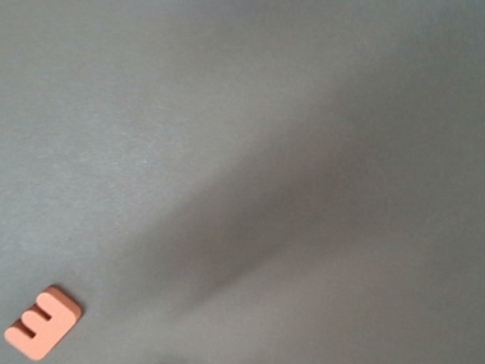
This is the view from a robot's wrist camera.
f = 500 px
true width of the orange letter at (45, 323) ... 1.9 centimetres.
